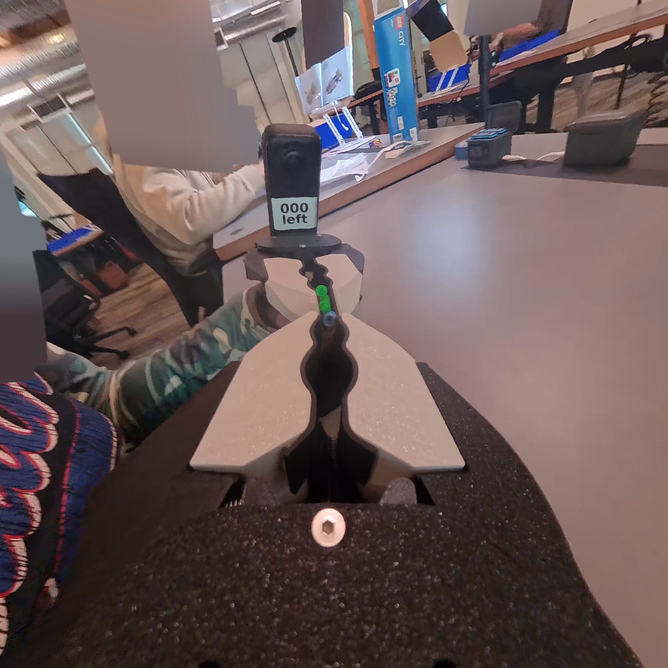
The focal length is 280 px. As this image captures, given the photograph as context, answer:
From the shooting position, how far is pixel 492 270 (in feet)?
1.06

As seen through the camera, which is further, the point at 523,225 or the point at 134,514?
the point at 523,225

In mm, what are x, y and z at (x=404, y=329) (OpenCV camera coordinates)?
(75, -5, 298)

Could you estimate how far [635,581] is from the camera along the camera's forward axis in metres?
0.13

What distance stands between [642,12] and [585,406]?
2228 mm

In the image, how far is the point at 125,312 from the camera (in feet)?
9.79

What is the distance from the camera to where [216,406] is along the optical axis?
78 mm

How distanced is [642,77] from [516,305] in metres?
4.94

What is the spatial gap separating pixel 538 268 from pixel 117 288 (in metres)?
4.68

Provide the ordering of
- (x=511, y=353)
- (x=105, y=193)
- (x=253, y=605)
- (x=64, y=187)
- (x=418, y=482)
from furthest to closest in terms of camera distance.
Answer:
1. (x=105, y=193)
2. (x=64, y=187)
3. (x=511, y=353)
4. (x=418, y=482)
5. (x=253, y=605)

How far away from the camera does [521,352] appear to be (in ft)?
0.76

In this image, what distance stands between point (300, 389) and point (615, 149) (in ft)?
1.91

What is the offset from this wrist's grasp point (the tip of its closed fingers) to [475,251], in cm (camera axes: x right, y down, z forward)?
(18.6, -10.0, 21.9)

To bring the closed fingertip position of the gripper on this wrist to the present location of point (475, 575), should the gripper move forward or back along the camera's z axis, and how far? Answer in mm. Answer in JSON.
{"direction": "back", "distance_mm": 100}

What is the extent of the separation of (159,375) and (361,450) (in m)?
0.32

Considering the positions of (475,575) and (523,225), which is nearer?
(475,575)

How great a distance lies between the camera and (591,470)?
16.1 cm

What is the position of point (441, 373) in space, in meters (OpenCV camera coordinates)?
(0.093, 0.034, 0.242)

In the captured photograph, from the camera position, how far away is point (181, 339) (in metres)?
0.33

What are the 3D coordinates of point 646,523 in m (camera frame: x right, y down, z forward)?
(0.155, 0.094, 0.139)

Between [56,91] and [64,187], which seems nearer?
[64,187]

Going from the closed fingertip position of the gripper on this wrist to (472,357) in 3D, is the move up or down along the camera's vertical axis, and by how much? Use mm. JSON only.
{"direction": "down", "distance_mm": 29}

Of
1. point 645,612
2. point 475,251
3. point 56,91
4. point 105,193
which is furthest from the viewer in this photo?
point 56,91

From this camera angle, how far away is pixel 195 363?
0.31 m

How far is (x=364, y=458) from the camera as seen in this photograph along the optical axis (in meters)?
0.07

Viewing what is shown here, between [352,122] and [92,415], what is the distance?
4.164 ft

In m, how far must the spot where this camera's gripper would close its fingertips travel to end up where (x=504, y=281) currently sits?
0.25
